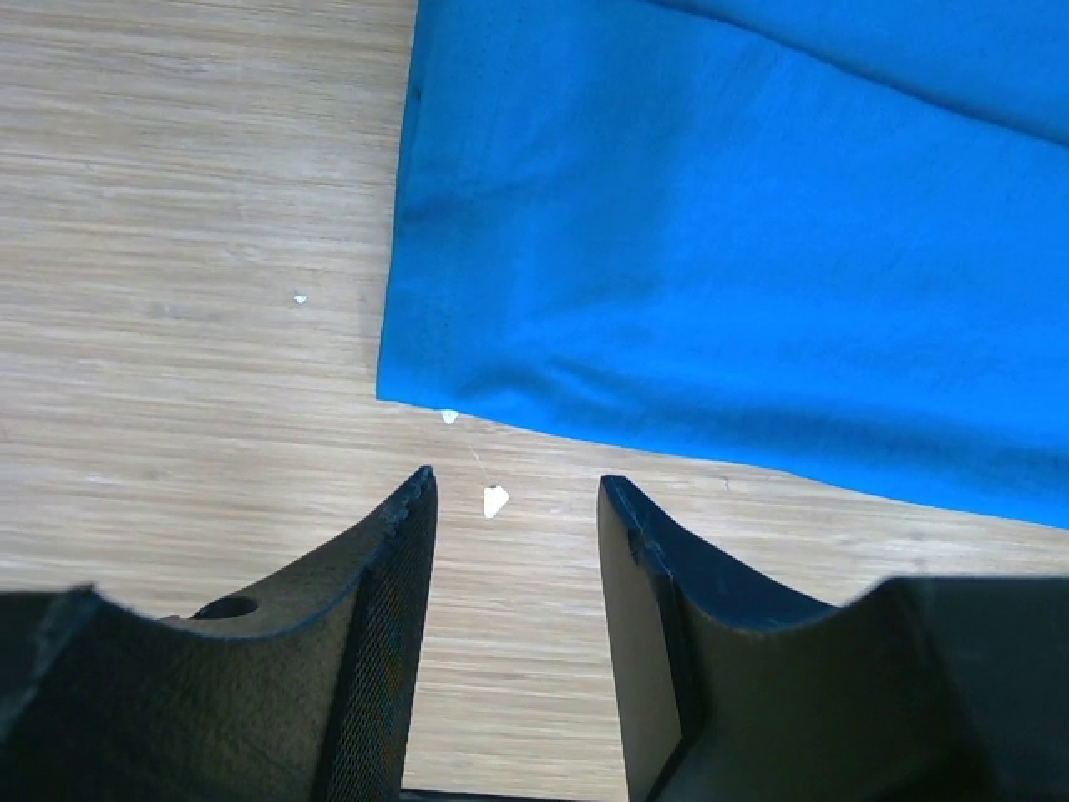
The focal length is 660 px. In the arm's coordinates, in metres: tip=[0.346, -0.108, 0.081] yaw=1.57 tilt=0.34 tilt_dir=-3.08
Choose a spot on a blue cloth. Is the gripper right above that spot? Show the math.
Blue cloth: pixel (759, 233)
Where the gripper would land: (527, 354)
Offset right in the picture ~ 0.065 m
Offset up in the picture ~ 0.039 m
Picture right, in the arm's axes = (cos(yaw), sin(yaw)) = (cos(1.57), sin(1.57)) = (0.001, 1.000)
Picture up, in the arm's axes = (-sin(yaw), cos(yaw)) = (-1.000, 0.001)
Move = offset right * picture right + offset up * picture up = 0.065 * (0.001, 1.000) + 0.039 * (-1.000, 0.001) = (-0.039, 0.065) m
New position = tip + move = (0.346, -0.108) + (-0.039, 0.065) = (0.307, -0.043) m
Distance to move = sqrt((-0.039)**2 + 0.065**2) = 0.076 m
Lined up (within 0.02 m)? 0.076 >= 0.02, so no
